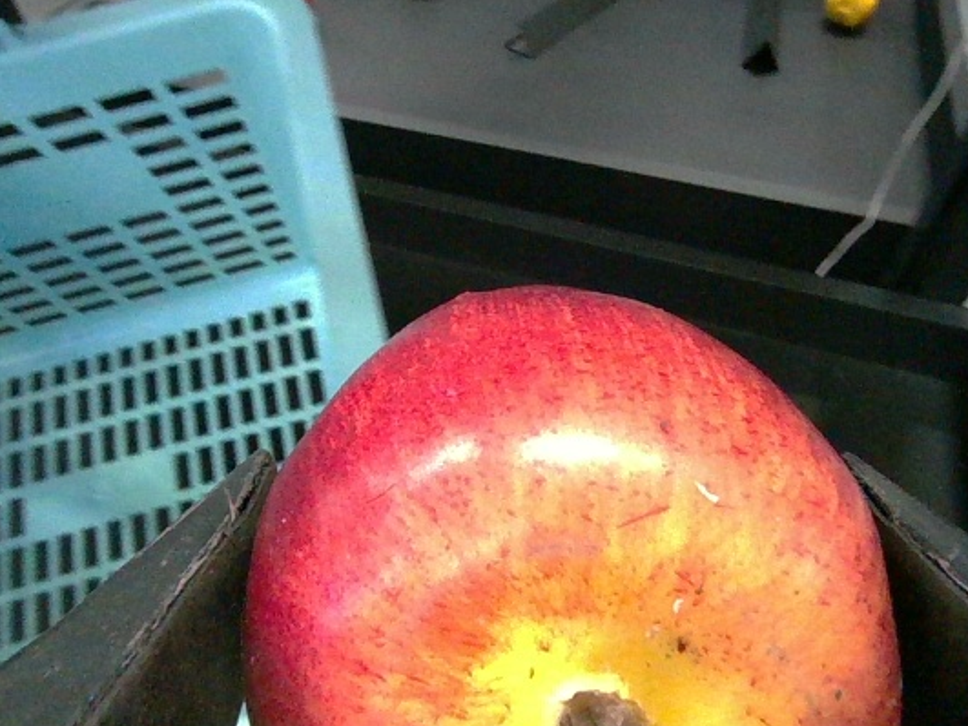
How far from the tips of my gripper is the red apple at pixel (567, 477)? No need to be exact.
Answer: 3 cm.
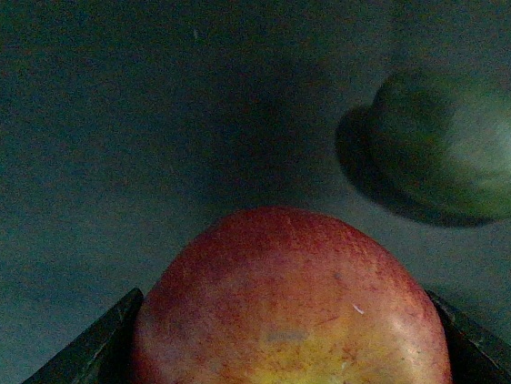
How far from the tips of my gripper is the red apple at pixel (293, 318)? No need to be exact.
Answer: 4 cm.
